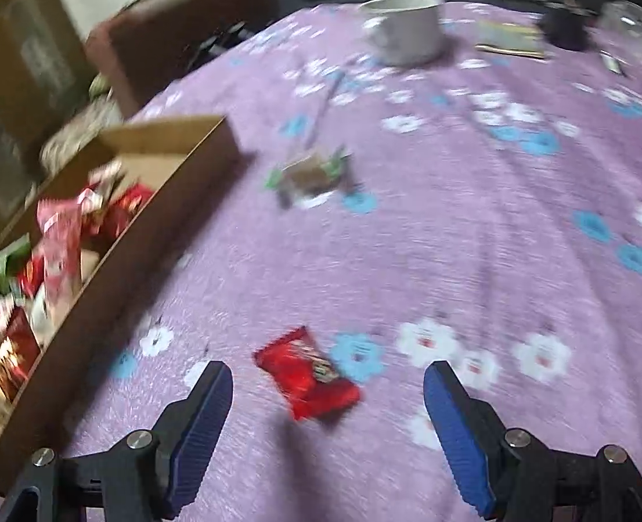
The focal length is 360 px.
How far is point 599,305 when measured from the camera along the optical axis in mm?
127

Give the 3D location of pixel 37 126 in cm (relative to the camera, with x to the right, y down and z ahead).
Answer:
(-241.6, -116.4, 216.3)

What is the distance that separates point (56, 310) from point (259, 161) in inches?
6.89

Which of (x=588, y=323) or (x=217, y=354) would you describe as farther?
(x=217, y=354)

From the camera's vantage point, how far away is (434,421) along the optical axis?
0.101 metres

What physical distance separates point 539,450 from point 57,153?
103.47 inches

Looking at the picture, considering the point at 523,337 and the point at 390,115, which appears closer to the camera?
the point at 523,337

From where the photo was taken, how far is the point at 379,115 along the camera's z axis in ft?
0.838

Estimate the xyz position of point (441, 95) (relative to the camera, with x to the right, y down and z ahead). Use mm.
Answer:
(96, -134, 255)

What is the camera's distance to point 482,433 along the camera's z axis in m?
0.074

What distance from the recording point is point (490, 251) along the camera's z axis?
16.0 cm

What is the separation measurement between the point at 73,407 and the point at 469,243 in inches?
9.30

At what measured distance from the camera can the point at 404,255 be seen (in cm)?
17.2

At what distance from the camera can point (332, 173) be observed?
20.4 cm

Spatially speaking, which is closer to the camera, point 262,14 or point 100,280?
point 100,280

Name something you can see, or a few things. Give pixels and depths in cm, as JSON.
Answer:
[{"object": "green-ended candy", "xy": [310, 173], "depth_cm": 20.6}, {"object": "small red snack packet", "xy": [310, 373], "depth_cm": 13.0}, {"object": "tray wall", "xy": [122, 277], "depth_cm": 18.6}]

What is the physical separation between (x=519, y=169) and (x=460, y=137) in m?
0.047

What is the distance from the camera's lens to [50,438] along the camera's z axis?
14.5 cm
